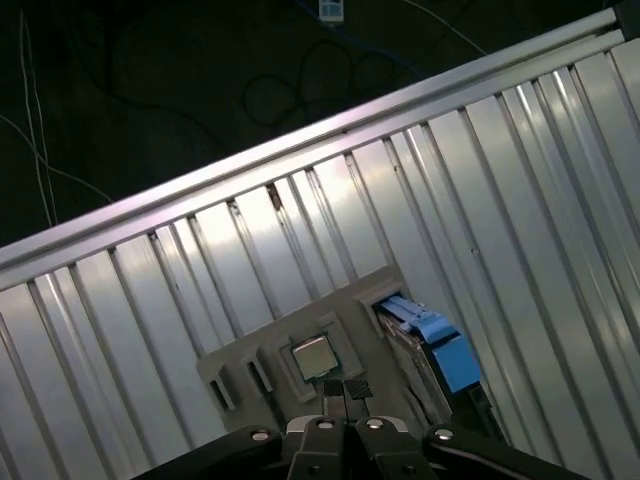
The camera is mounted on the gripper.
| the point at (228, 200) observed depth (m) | 0.37 |
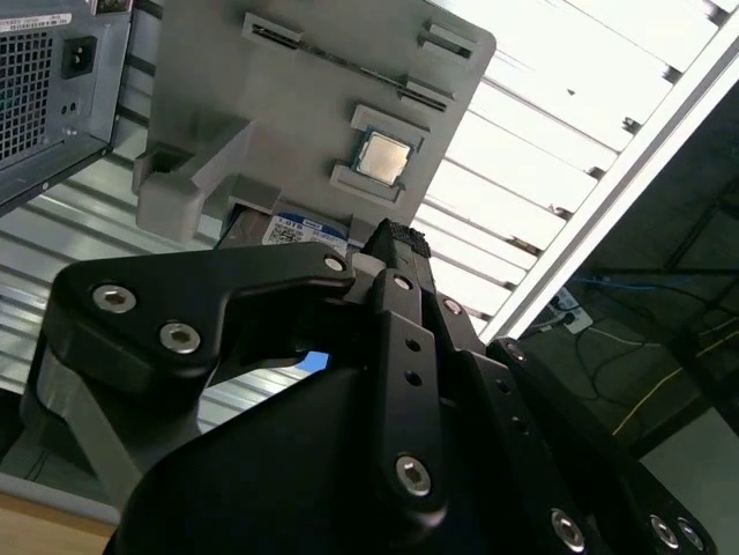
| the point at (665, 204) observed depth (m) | 1.23 |
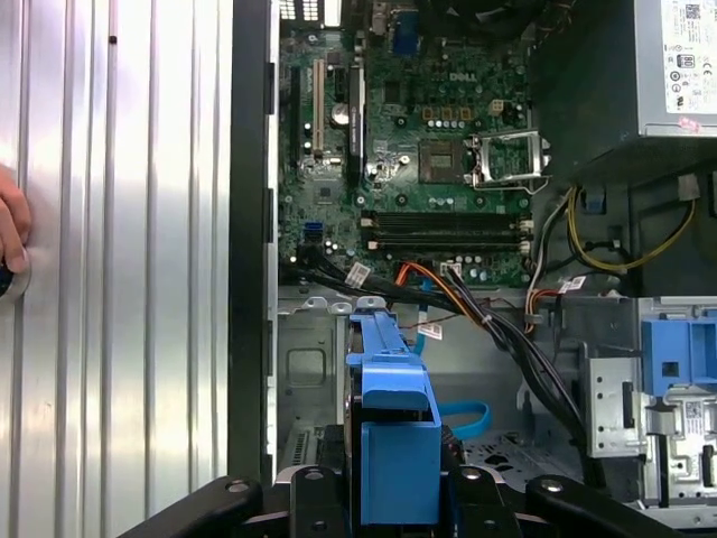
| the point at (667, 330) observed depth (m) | 0.27 |
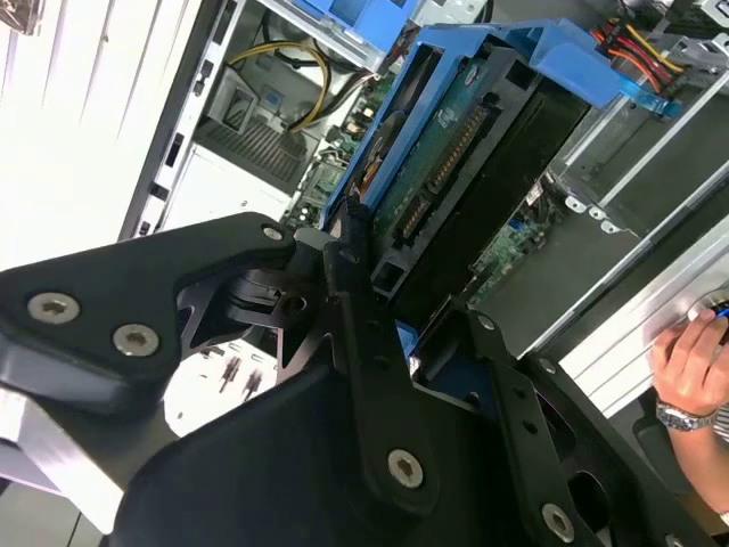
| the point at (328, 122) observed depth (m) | 0.45 |
